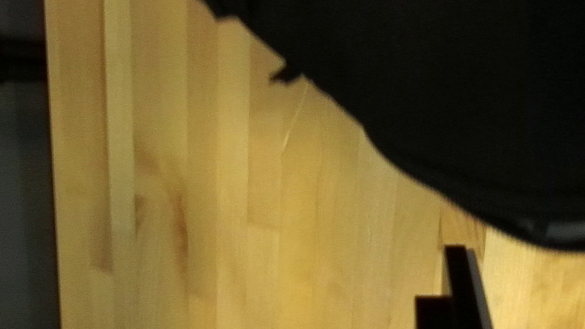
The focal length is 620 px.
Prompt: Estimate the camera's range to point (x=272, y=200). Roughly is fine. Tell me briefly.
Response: Point (x=272, y=200) is at a depth of 41 centimeters.

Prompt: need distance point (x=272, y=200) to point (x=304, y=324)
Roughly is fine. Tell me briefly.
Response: The distance separating point (x=272, y=200) and point (x=304, y=324) is roughly 8 centimeters.

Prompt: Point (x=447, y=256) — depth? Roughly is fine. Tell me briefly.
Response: Relative to the camera, point (x=447, y=256) sits at a depth of 13 centimeters.

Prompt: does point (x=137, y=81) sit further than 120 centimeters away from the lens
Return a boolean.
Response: False

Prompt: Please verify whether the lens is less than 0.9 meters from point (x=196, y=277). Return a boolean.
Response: True

